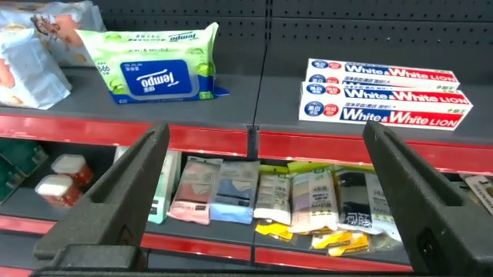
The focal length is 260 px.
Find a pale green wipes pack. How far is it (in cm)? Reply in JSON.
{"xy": [150, 65], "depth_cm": 35.5}
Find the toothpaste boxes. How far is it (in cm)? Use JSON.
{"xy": [383, 92], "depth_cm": 33.1}
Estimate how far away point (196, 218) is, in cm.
67.9
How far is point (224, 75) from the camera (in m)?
0.463
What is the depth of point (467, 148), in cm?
31.6
